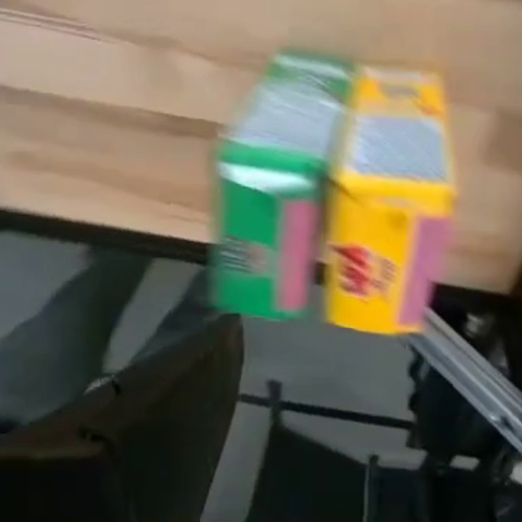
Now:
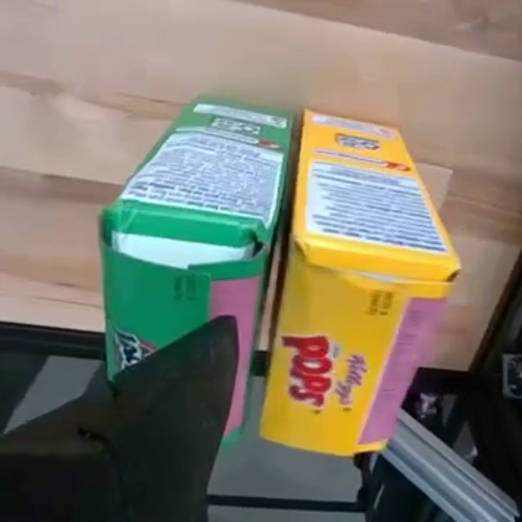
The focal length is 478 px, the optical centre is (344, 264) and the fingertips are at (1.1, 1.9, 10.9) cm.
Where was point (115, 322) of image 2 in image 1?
[219, 231]
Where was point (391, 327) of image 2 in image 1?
[408, 240]
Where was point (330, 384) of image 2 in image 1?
[371, 281]
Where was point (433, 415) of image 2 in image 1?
[479, 335]
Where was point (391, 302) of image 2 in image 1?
[406, 221]
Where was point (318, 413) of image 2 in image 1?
[365, 303]
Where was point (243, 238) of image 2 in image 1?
[306, 172]
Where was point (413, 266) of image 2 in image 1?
[422, 194]
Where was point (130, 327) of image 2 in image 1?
[230, 234]
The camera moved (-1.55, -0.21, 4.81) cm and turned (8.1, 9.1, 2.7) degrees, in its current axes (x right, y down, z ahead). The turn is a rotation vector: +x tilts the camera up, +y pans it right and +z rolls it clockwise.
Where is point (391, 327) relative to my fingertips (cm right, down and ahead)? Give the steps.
Same point in image 1: (408, 240)
Lens distortion: small
With the camera's turn undone = (408, 240) rotated by (-8.1, -9.1, -2.7) degrees = (332, 307)
Shift in x = 332 - 391 = -59 px
Pixels from centre = 332 - 344 = -12 px
Depth = (focal length * move right - pixels from centre * move ahead) / shift = (478 * (-1.55) - (-12) * 4.81) / (-59) = (-740.9 - (-57.72)) / (-59) = -683.18 / (-59) = 11.6 cm
Right of the camera = (x - centre x) * depth / focal length = (391 - 344) * 11.6 / 478 = 1.1 cm
Down from the camera = (y - centre y) * depth / focal length = (327 - 264) * 11.6 / 478 = 1.5 cm
Offset = (right, down, depth) - fingertips = (1.1, 1.5, 11.6) - (1.1, 1.9, 10.9) = (0.0, -0.4, 0.7) cm
If I closed now, would that point be between the fingertips? maybe
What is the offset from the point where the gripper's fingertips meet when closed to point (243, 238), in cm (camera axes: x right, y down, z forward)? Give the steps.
Same point in image 1: (306, 172)
Lens distortion: small, but the parallax is too slight for a reliable depth
Estimated depth ~ 11.2 cm
Right of the camera = (x - centre x) * depth / focal length = (243 - 344) * 11.2 / 478 = -2.4 cm
Down from the camera = (y - centre y) * depth / focal length = (238 - 264) * 11.2 / 478 = -0.6 cm
Offset = (right, down, depth) - fingertips = (-2.4, -0.6, 11.2) - (1.1, 1.9, 10.9) = (-3.5, -2.5, 0.3) cm
If I closed now, would that point be between the fingertips? no
